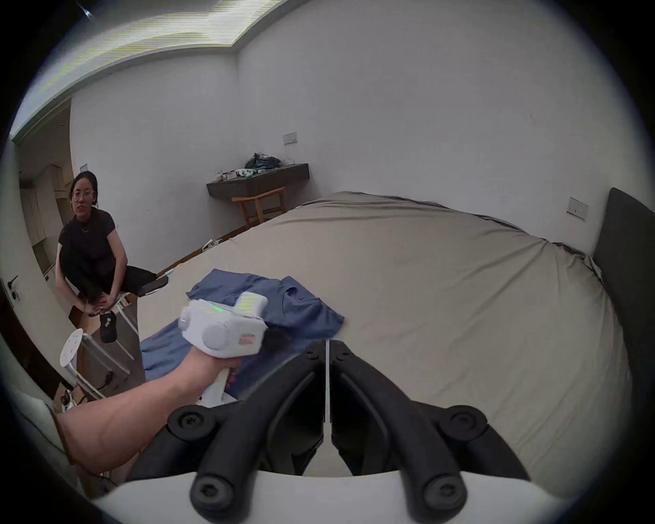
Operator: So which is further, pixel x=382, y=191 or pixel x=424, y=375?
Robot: Pixel x=382, y=191
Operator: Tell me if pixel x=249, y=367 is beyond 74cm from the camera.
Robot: No
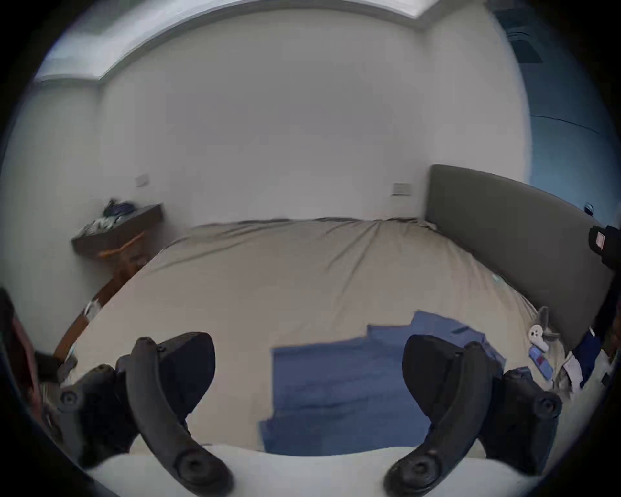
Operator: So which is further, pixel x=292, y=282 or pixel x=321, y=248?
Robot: Pixel x=321, y=248
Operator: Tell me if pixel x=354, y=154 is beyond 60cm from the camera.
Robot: Yes
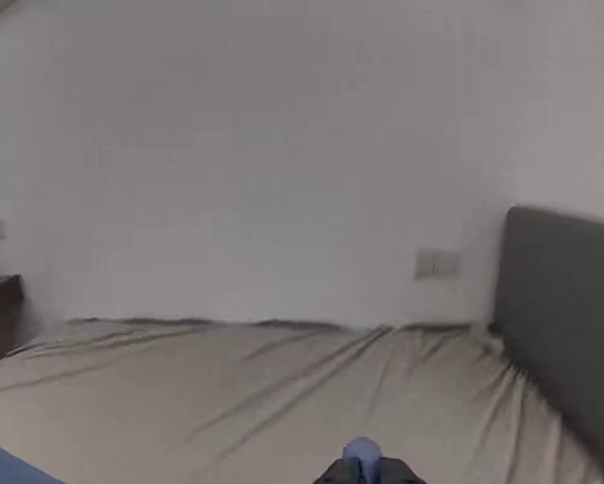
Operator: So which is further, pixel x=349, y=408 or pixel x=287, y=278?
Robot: Pixel x=287, y=278
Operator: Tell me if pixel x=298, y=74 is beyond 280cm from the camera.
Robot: No
